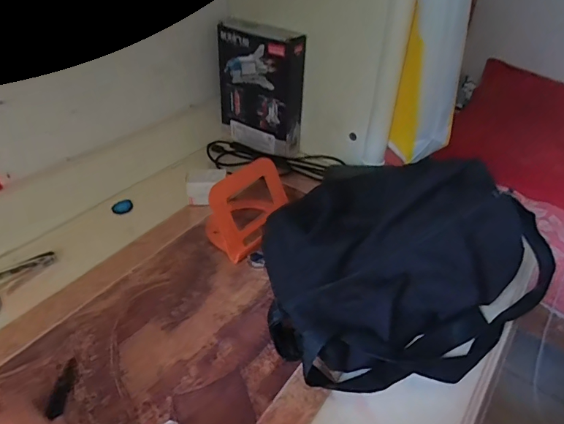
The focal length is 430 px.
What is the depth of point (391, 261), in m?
0.44
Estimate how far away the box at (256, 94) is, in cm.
76.8
